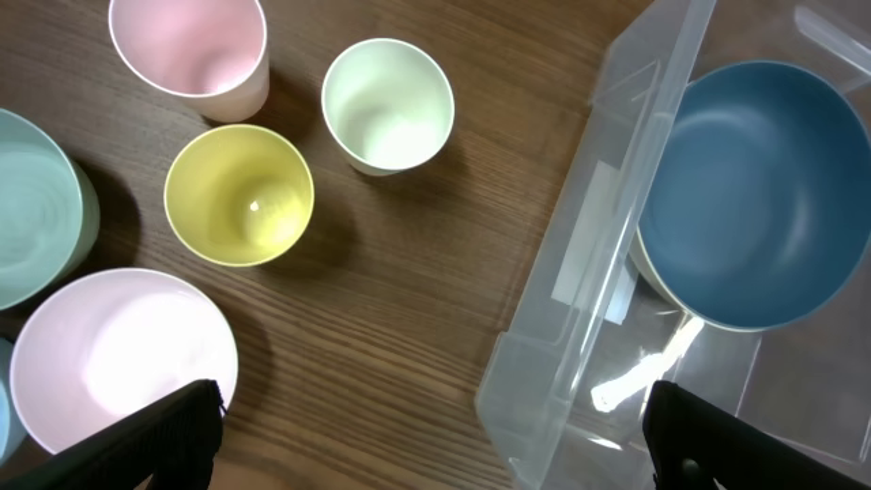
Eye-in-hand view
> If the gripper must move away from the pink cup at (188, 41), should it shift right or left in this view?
right
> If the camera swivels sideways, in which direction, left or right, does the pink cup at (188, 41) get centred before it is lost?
left
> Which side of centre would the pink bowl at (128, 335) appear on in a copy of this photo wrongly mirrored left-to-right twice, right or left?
left
